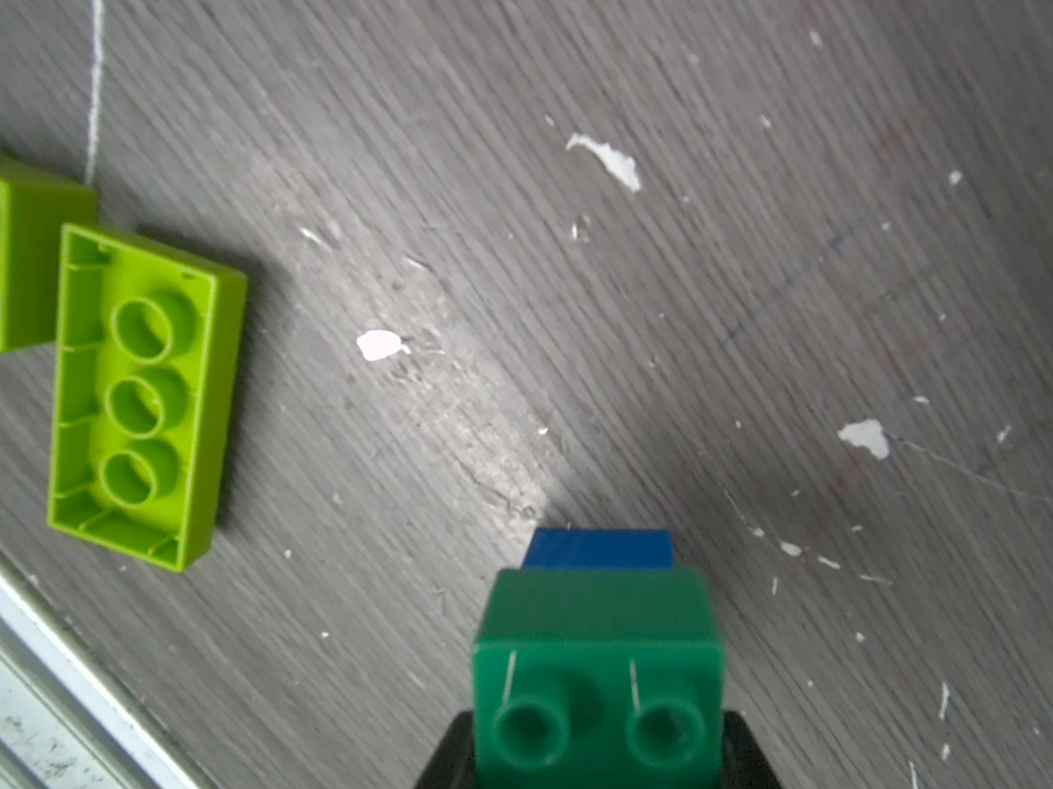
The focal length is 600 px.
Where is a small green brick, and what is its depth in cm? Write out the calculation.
Position in the image: (148, 306)
Edge pixels: (116, 549), (157, 243)
Size in the image = sqrt((157 - 116)^2 + (549 - 243)^2) = 309 px
Actual size ≈ 6.6 cm
Depth = focal length * actual size / size in the image = 600 * 6.6 / 309 = 12.8 cm
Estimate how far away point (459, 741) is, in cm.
8.3
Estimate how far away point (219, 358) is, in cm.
12.3
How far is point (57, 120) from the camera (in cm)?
12.3
